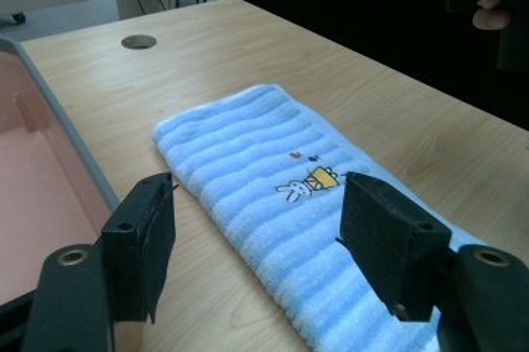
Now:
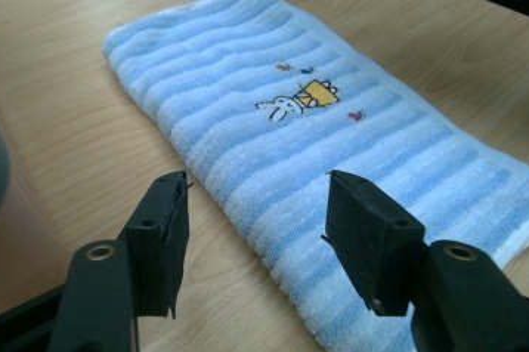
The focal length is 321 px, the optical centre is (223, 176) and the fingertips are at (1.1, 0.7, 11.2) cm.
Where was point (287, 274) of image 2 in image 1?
[306, 323]
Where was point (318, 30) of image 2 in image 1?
[321, 124]
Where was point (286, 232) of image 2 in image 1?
[303, 291]
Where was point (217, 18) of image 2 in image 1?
[241, 111]
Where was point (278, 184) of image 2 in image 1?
[296, 253]
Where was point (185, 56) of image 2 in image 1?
[219, 145]
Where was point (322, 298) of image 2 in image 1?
[332, 341]
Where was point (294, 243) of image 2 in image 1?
[310, 300]
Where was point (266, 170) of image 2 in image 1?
[287, 243]
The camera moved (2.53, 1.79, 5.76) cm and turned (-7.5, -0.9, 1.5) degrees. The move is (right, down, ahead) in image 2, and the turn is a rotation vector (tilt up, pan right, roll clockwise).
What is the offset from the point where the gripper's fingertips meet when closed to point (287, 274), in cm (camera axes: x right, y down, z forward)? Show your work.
Match in image 1: (306, 323)
Lens distortion: small
With the camera's turn undone = (306, 323) rotated by (7.5, 0.9, -1.5) degrees = (310, 273)
Parallax in x = 310 - 287 = 23 px
Pixels from centre = 310 - 223 = 87 px
Depth = (focal length × move right - pixels from centre × move ahead) / parallax = (321 × 2.53 - 87 × 5.76) / 23 = (812.13 - 501.12) / 23 = 311.01 / 23 = 13.5 cm
Right of the camera = (x - centre x) × depth / focal length = (287 - 223) × 13.5 / 321 = 2.7 cm
Down from the camera = (y - centre y) × depth / focal length = (274 - 176) × 13.5 / 321 = 4.1 cm
Offset = (right, down, depth) - fingertips = (2.7, 4.1, 13.5) - (1.1, 0.7, 11.2) = (1.6, 3.4, 2.3) cm
Between the fingers? no
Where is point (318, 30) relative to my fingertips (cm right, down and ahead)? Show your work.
Match in image 1: (321, 124)
Lens distortion: small
With the camera's turn undone = (321, 124) rotated by (7.5, 0.9, -1.5) degrees = (328, 77)
Parallax in y = 77 - 30 = 47 px
Pixels from centre = 77 - 176 = -99 px
Depth = (focal length × move down - pixels from centre × move ahead) / parallax = (321 × 1.79 - (-99) × 5.76) / 47 = (574.59 - (-570.24)) / 47 = 1144.83 / 47 = 24.4 cm
Right of the camera ≈ 7.3 cm
Down from the camera ≈ -11.2 cm
Offset = (right, down, depth) - fingertips = (7.3, -11.2, 24.4) - (1.1, 0.7, 11.2) = (6.2, -11.9, 13.2) cm
Between the fingers? no
